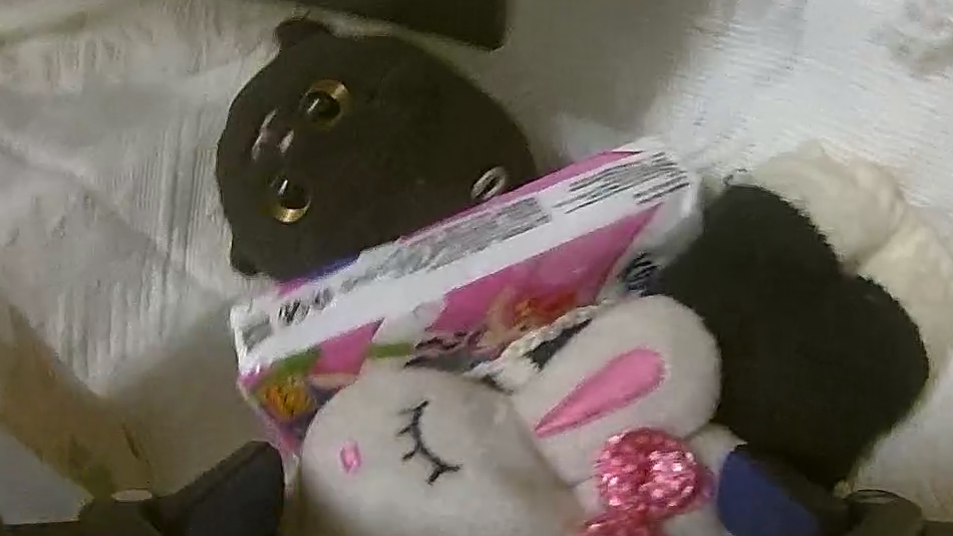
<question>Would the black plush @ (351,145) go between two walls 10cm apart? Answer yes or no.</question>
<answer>Yes.</answer>
